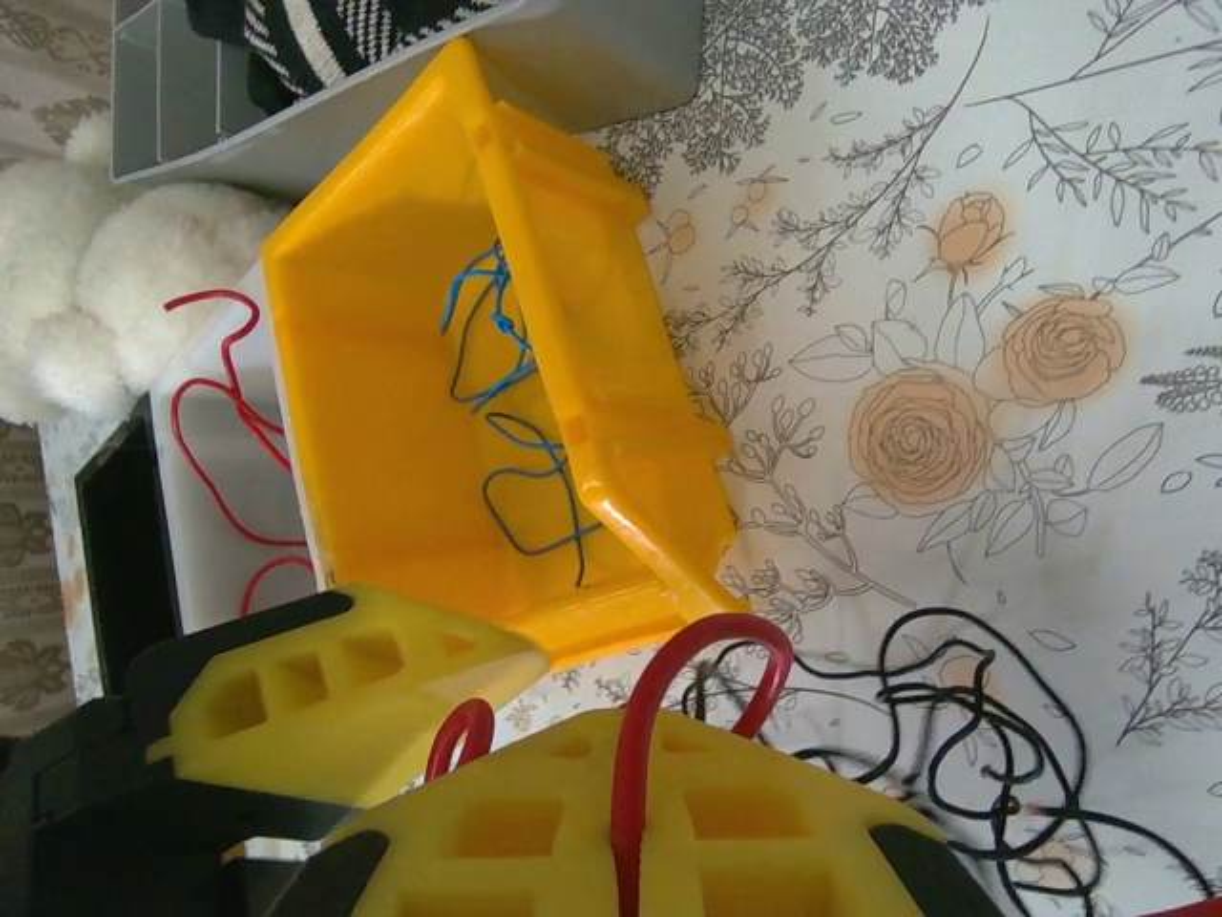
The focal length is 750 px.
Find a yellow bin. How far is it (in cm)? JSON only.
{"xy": [455, 172], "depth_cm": 24.8}
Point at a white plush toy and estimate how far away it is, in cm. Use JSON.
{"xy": [96, 253], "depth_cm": 33.6}
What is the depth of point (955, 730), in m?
0.200
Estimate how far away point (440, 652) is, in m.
0.138
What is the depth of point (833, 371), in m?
0.221
